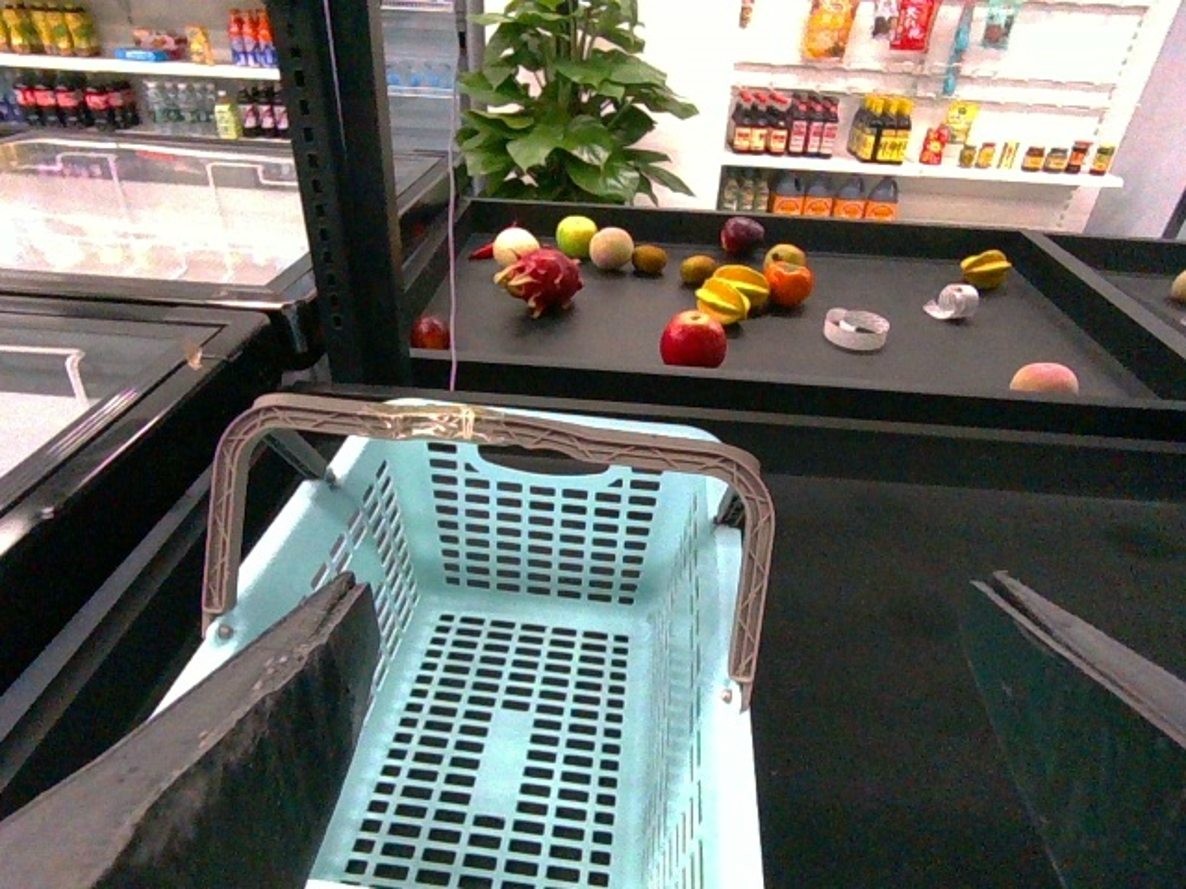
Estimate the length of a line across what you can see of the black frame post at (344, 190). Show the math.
Physical size ≈ 9.4 cm
Endpoints: (303, 195), (394, 186)
Size in pixels = √((394 - 303)² + (195 - 186)²) = 91 px
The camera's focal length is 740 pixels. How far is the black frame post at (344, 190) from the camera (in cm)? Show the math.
Distance = focal length × physical size / size in pixels = 740 × 9.4 / 91 = 76.4 cm
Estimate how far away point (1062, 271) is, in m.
1.405
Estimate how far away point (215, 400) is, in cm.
74.9
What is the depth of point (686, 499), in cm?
61.6
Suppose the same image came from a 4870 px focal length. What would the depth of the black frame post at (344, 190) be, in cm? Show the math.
Distance = focal length × physical size / size in pixels = 4870 × 9.4 / 91 = 503.1 cm
